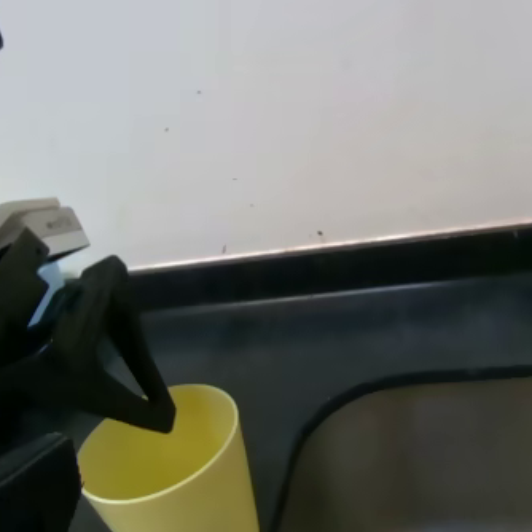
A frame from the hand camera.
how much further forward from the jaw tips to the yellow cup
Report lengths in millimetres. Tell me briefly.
The yellow cup: 121 mm.
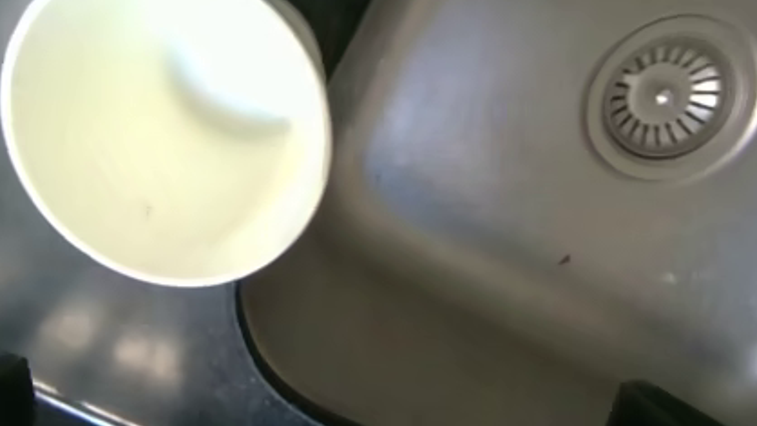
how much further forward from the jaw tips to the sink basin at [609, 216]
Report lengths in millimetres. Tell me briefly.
The sink basin: 186 mm.
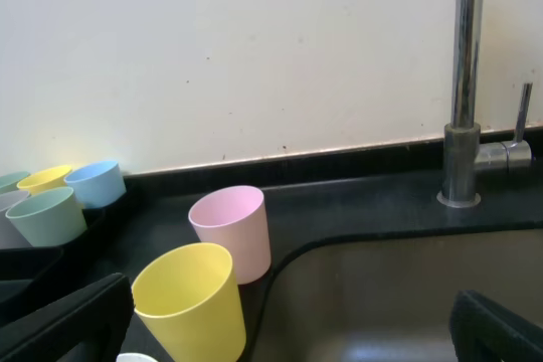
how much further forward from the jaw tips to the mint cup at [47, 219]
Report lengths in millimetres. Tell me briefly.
The mint cup at [47, 219]: 254 mm.
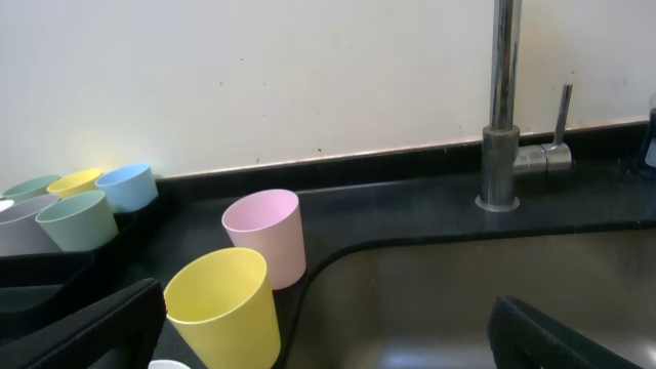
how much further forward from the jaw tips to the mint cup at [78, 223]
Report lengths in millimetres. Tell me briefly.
The mint cup at [78, 223]: 254 mm.
